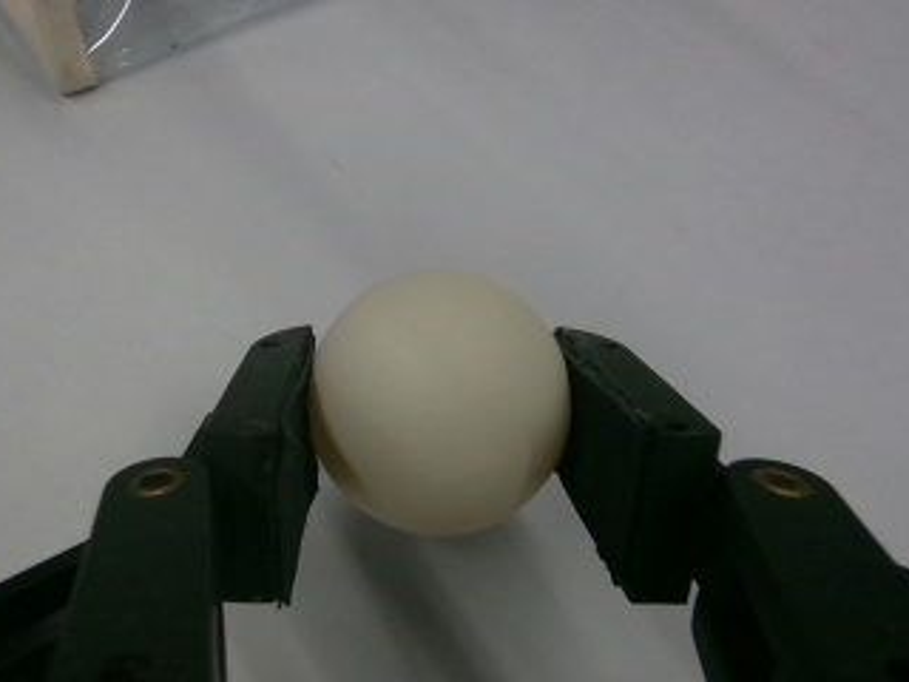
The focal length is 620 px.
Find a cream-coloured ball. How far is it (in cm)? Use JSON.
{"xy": [438, 407], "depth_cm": 6.8}
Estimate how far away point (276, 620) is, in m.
0.11
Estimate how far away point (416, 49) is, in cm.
18.7
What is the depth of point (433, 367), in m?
0.07
